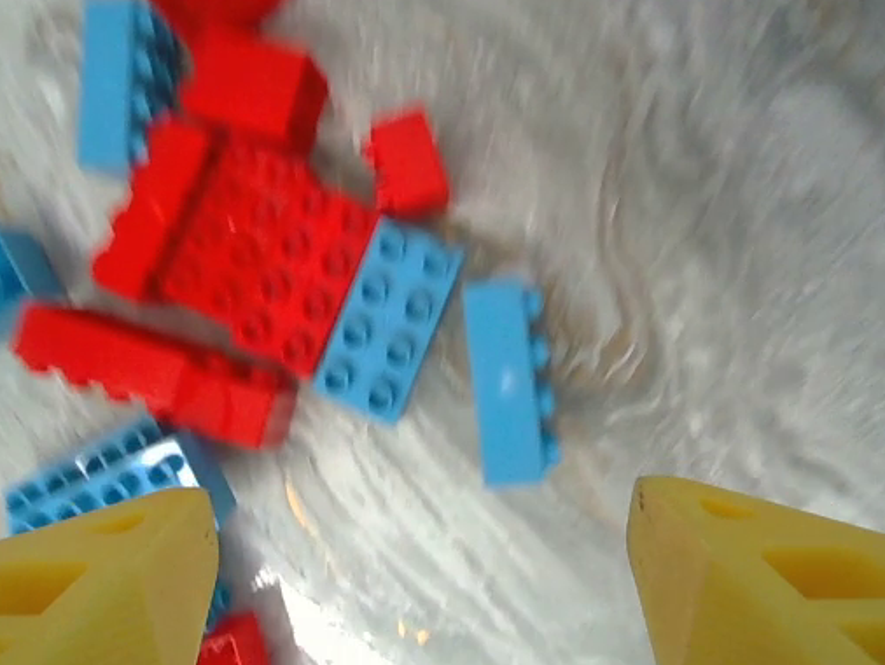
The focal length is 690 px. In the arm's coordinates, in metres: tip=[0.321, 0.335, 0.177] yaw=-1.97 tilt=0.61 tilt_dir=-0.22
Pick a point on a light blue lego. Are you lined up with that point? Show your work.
Light blue lego: at (509, 357)
Going straight down, the gripper lands at: (472, 421)
Error right in the picture ≈ 0.014 m
Error up in the picture ≈ 0.022 m
Picture right, in the arm's axes = (cos(yaw), sin(yaw)) = (cos(-1.97), sin(-1.97)) = (-0.389, -0.921)
Picture up, in the arm's axes = (-sin(yaw), cos(yaw)) = (0.921, -0.389)
Move = error right × picture right + error up × picture up = 0.014 × (-0.389, -0.921) + 0.022 × (0.921, -0.389) = (0.015, -0.021) m
New position = tip + move = (0.321, 0.335) + (0.015, -0.021) = (0.336, 0.314) m
Length of the move = √(0.015² + (-0.021)²) = 0.026 m
Lined up (within 0.02 m)? 0.026 ≥ 0.02, so no
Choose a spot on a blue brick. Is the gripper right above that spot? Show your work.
Blue brick: at (137, 462)
Going straight down, the gripper lands at: (472, 421)
Error right in the picture ≈ -0.104 m
Error up in the picture ≈ -0.009 m
Picture right, in the arm's axes = (cos(yaw), sin(yaw)) = (cos(-1.97), sin(-1.97)) = (-0.389, -0.921)
Picture up, in the arm's axes = (-sin(yaw), cos(yaw)) = (0.921, -0.389)
Move = error right × picture right + error up × picture up = -0.104 × (-0.389, -0.921) + (-0.009) × (0.921, -0.389) = (0.032, 0.099) m
New position = tip + move = (0.321, 0.335) + (0.032, 0.099) = (0.353, 0.434) m
Length of the move = √(0.032² + 0.099²) = 0.104 m
Lined up (within 0.02 m)? 0.104 ≥ 0.02, so no
